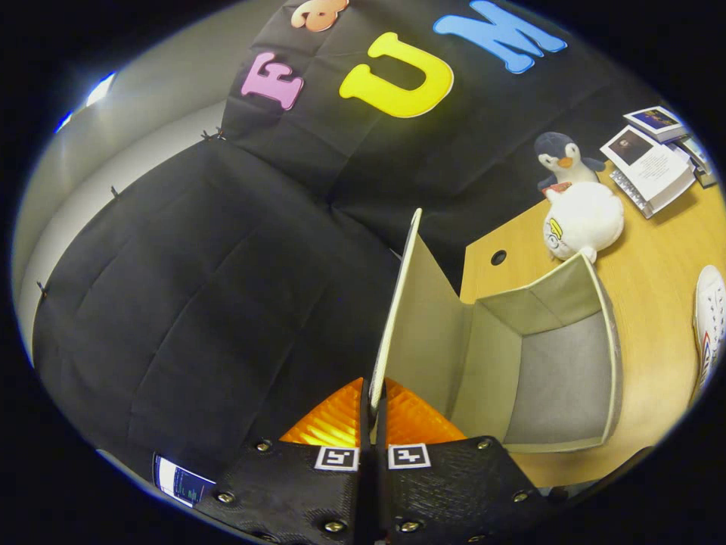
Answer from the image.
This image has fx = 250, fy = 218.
* **depth offset the penguin plushie seen at column 562, row 160 relative to the storage box seen at column 556, row 378 (centimetres):** 7
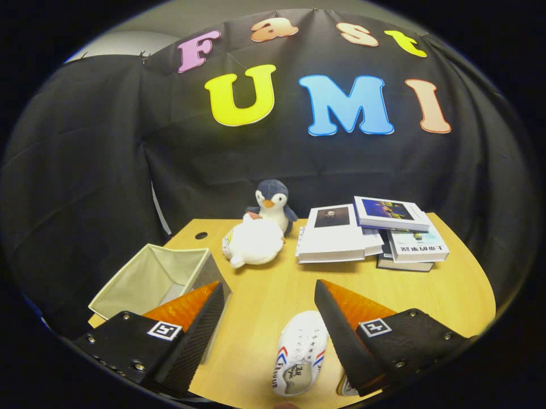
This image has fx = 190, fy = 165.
* **depth offset the plush penguin seen at column 272, row 206 relative to pixel column 314, row 236 (centimetres):** 9
